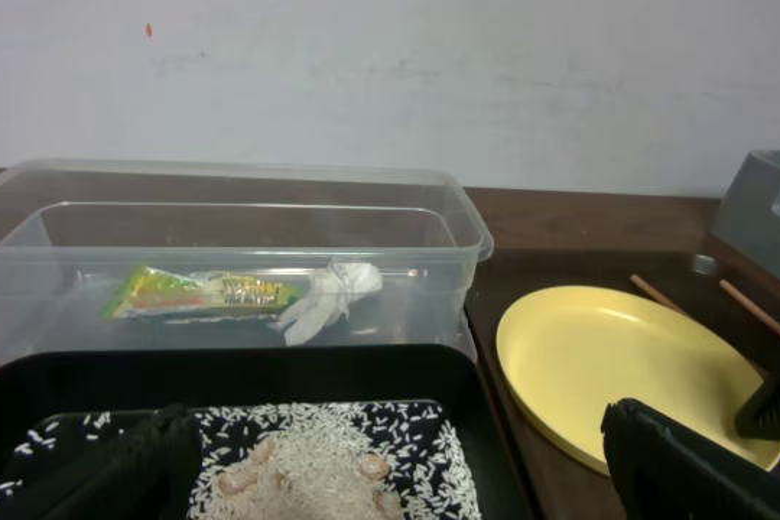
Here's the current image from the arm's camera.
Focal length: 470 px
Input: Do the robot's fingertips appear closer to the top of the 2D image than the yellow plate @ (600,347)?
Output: no
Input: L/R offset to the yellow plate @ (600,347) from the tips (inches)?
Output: right: 6 inches
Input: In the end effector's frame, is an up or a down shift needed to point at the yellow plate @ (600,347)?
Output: down
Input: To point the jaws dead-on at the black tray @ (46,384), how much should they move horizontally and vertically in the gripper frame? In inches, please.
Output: left: 8 inches and down: 4 inches
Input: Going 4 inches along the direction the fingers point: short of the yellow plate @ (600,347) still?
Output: yes
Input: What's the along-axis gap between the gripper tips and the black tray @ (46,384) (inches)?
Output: about 5 inches
